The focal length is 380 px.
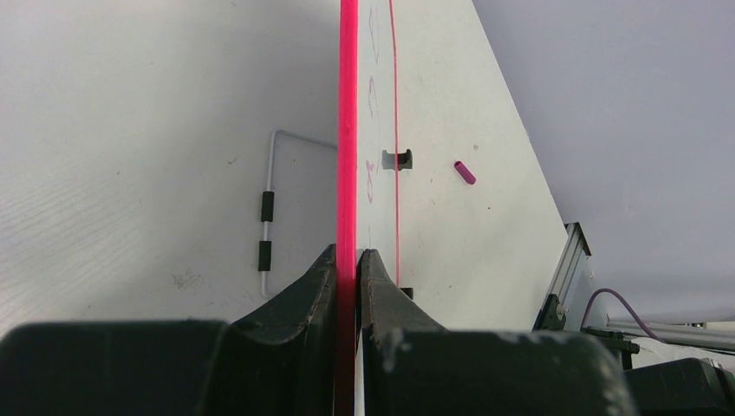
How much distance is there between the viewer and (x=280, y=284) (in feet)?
1.076

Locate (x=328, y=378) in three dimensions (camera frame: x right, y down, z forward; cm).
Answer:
(-0.9, 3.9, 8.9)

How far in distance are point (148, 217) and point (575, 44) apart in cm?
68.1

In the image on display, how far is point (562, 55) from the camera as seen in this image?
641 millimetres

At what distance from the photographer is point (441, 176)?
1.671 feet

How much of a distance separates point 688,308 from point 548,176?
0.406 meters

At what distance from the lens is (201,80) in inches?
11.88

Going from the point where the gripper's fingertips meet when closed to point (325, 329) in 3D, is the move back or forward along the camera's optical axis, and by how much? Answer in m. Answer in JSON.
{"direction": "back", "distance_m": 0.066}

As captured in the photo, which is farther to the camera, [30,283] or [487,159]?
[487,159]

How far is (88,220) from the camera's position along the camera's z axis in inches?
9.49

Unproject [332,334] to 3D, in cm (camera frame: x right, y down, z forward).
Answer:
(-0.8, 3.1, 9.6)

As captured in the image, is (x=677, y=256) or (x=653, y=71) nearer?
(x=653, y=71)

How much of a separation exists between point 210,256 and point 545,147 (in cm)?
68.7

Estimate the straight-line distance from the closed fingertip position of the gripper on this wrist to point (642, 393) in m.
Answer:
0.163

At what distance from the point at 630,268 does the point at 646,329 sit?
0.432ft

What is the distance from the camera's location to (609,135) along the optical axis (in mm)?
672

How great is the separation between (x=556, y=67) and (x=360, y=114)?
0.666m

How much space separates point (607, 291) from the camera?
33.87 inches

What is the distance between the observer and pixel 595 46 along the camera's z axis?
0.606 metres

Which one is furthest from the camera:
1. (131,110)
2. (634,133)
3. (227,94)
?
(634,133)

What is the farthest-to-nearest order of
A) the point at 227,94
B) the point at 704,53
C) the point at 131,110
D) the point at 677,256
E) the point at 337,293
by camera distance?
the point at 677,256
the point at 704,53
the point at 227,94
the point at 131,110
the point at 337,293

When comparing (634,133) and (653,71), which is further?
(634,133)

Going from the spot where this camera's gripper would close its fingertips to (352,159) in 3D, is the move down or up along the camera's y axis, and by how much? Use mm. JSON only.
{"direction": "up", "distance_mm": 33}

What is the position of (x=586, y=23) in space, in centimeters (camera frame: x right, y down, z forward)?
(35.5, -30.4, 59.6)

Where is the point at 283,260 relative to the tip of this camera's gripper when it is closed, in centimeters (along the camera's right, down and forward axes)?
(-6.7, 2.5, 18.3)

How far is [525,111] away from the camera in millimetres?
730

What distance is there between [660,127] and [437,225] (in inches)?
17.78
